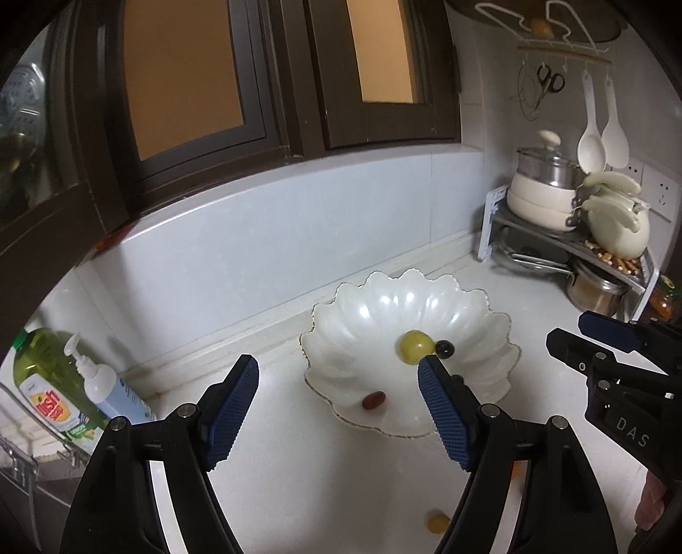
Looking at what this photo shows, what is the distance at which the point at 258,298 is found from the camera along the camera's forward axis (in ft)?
1.251

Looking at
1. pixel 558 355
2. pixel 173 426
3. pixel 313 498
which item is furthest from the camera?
pixel 313 498

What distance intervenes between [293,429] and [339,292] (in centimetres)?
21.1

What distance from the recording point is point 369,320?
41.0 centimetres

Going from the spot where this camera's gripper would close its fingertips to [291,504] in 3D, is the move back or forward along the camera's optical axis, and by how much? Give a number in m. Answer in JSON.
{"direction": "forward", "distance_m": 0.083}

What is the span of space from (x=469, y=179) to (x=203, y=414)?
23.65 inches

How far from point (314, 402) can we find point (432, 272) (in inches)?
14.41

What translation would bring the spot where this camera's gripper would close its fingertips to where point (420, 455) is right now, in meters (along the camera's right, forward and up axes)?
(0.095, 0.116, -0.156)

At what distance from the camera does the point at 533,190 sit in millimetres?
367

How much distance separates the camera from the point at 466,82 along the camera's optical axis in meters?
0.397

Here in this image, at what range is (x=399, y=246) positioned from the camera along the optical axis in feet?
1.562

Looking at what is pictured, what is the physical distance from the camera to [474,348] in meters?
0.334

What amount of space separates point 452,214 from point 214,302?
48.4 cm

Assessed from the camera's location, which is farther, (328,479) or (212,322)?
(212,322)

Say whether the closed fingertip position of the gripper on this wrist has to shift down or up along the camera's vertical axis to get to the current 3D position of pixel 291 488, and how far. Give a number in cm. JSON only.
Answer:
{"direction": "down", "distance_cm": 19.0}

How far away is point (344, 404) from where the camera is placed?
11.05 inches

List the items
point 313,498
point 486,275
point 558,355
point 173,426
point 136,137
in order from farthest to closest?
point 486,275 → point 136,137 → point 313,498 → point 558,355 → point 173,426

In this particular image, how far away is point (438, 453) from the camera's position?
244 millimetres

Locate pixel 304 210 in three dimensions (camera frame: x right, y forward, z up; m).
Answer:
(-0.047, 0.350, 0.109)

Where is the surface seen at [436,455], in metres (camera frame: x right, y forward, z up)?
(0.113, 0.243, -0.192)

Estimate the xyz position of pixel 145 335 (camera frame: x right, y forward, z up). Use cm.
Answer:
(-28.4, 30.8, -6.8)

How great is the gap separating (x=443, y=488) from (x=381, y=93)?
61.2 centimetres

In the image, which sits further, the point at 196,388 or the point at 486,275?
the point at 486,275

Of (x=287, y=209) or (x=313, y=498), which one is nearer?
(x=313, y=498)

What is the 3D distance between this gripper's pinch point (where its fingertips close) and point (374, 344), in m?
0.267

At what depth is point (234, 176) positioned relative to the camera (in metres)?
0.349

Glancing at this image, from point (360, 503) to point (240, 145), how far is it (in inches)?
21.28
